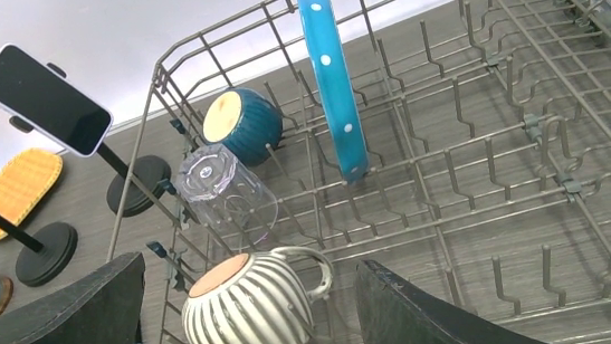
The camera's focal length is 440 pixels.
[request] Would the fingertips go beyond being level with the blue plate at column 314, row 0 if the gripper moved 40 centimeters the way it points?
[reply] Yes
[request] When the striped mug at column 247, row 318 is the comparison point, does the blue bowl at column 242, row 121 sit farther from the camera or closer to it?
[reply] Farther
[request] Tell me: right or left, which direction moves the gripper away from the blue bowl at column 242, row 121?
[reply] Right
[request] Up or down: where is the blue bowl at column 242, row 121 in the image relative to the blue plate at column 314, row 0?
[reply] Down
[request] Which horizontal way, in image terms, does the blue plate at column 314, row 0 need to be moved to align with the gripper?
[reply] Left
